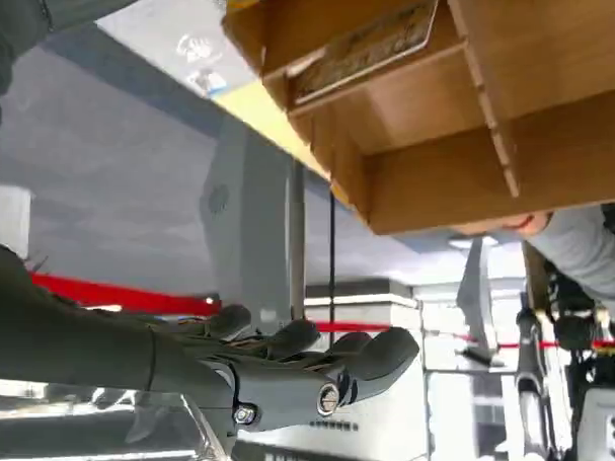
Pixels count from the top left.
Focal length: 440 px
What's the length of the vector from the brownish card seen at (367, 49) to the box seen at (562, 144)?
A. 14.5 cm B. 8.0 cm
A
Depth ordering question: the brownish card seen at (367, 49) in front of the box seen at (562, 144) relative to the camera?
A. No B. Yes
B
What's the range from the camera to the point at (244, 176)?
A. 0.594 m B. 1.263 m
B
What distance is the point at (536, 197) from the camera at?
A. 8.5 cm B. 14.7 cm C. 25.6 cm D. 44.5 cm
C
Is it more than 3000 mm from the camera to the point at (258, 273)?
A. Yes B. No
B
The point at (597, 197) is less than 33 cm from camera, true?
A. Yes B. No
A
